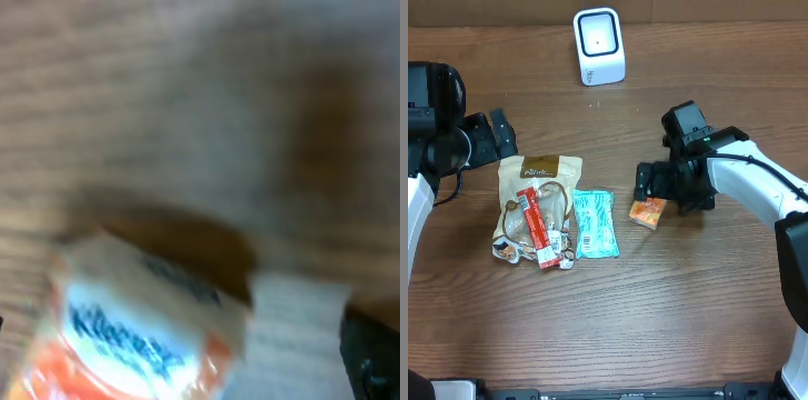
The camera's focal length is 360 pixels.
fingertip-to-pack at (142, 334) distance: 0.013 m
